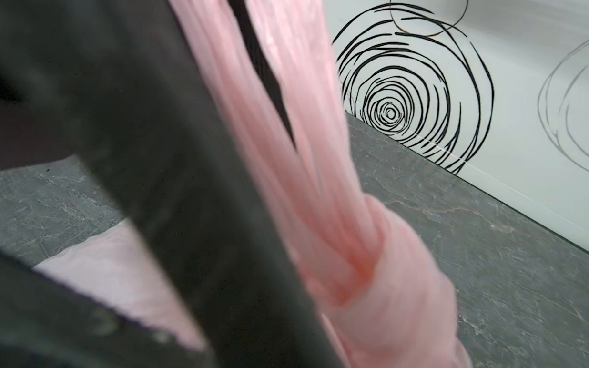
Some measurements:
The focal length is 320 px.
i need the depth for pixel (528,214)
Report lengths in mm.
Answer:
531 mm
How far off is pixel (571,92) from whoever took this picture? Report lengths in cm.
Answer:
44.4 cm
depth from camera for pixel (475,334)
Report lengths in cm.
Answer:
35.6 cm
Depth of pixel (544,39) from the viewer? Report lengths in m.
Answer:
0.434 m
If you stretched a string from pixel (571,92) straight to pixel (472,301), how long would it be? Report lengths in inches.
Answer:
11.7 in
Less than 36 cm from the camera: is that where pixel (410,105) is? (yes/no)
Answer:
no
